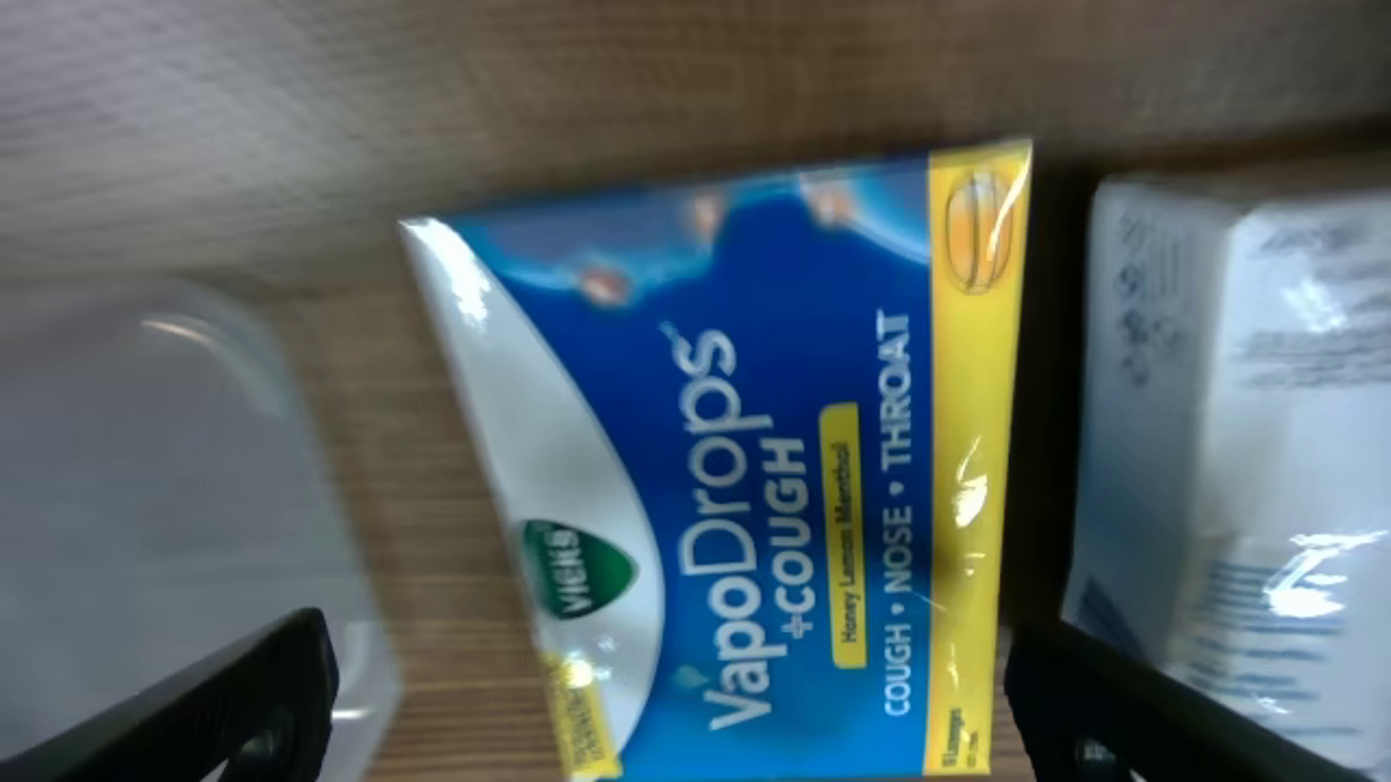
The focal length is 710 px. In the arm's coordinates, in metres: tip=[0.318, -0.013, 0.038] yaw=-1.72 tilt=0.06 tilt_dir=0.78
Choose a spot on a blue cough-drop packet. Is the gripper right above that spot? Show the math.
Blue cough-drop packet: at (740, 478)
Spot straight below the gripper: (694, 561)
Gap right in the picture: about 0.007 m
Gap up in the picture: about 0.015 m
Picture right, in the arm's axes = (cos(yaw), sin(yaw)) = (cos(-1.72), sin(-1.72)) = (-0.149, -0.989)
Picture up, in the arm's axes = (-sin(yaw), cos(yaw)) = (0.989, -0.149)
Move = gap right * picture right + gap up * picture up = 0.007 * (-0.149, -0.989) + 0.015 * (0.989, -0.149) = (0.014, -0.009) m
New position = tip + move = (0.318, -0.013) + (0.014, -0.009) = (0.332, -0.022) m
Distance to move = sqrt(0.014^2 + (-0.009)^2) = 0.017 m
Lined up (within 0.02 m)? 0.017 < 0.02, so yes
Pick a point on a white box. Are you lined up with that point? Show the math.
White box: at (1239, 435)
Spot straight below the gripper: (694, 561)
Gap right in the picture: about 0.073 m
Gap up in the picture: about 0.028 m
Picture right, in the arm's axes = (cos(yaw), sin(yaw)) = (cos(-1.72), sin(-1.72)) = (-0.149, -0.989)
Picture up, in the arm's axes = (-sin(yaw), cos(yaw)) = (0.989, -0.149)
Move = gap right * picture right + gap up * picture up = 0.073 * (-0.149, -0.989) + 0.028 * (0.989, -0.149) = (0.017, -0.076) m
New position = tip + move = (0.318, -0.013) + (0.017, -0.076) = (0.335, -0.089) m
Distance to move = sqrt(0.017^2 + (-0.076)^2) = 0.078 m
Lined up (within 0.02 m)? 0.078 >= 0.02, so no
